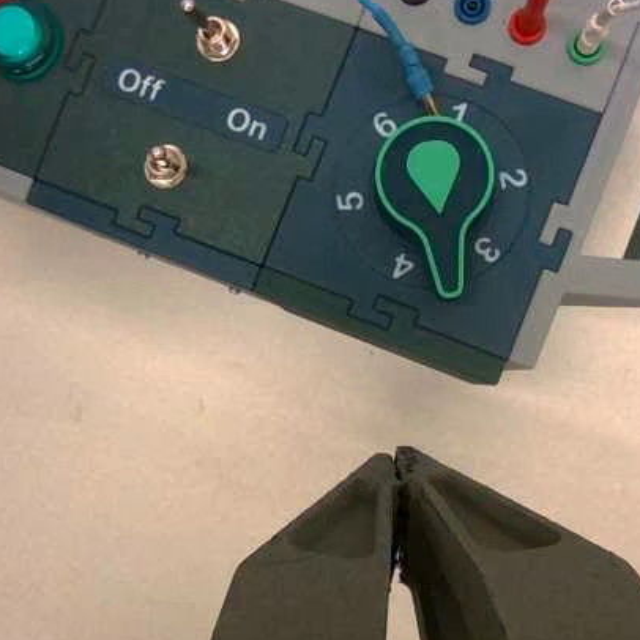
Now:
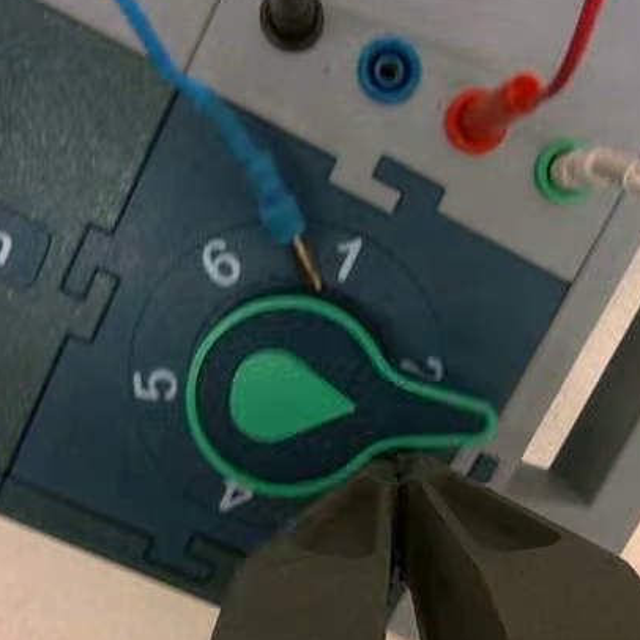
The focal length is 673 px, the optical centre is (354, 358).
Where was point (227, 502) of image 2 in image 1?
[398, 272]
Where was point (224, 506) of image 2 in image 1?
[396, 275]
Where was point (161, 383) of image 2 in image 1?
[353, 200]
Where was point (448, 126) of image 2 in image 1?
[511, 32]
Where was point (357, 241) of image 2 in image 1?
[464, 104]
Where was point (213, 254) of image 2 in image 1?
[380, 120]
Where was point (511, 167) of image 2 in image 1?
[553, 49]
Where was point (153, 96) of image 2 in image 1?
[340, 40]
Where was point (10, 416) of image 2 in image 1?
[265, 229]
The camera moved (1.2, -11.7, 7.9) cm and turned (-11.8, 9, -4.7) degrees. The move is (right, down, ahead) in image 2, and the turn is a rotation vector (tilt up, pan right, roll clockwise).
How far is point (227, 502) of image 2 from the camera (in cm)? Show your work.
Match in image 1: (398, 272)
Lens distortion: small
With the camera's turn undone = (398, 272) rotated by (11.8, -9, 4.7) degrees = (305, 125)
Shift in y = 125 - 502 = -377 px
Pixels from centre = 125 - 358 = -233 px
Depth = (focal length * move down - pixels from centre * move ahead) / shift = (673 * (-11.7) - (-233) * 7.9) / (-377) = (-7874.1 - (-1840.7)) / (-377) = -6033.4 / (-377) = 16.0 cm
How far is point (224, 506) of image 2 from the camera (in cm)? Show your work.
Match in image 1: (396, 275)
Lens distortion: small
With the camera's turn undone = (396, 275) rotated by (11.8, -9, 4.7) degrees = (302, 128)
Shift in y = 128 - 506 = -378 px
Pixels from centre = 128 - 358 = -230 px
Depth = (focal length * move down - pixels from centre * move ahead) / shift = (673 * (-11.7) - (-230) * 7.9) / (-378) = (-7874.1 - (-1817)) / (-378) = -6057.1 / (-378) = 16.0 cm
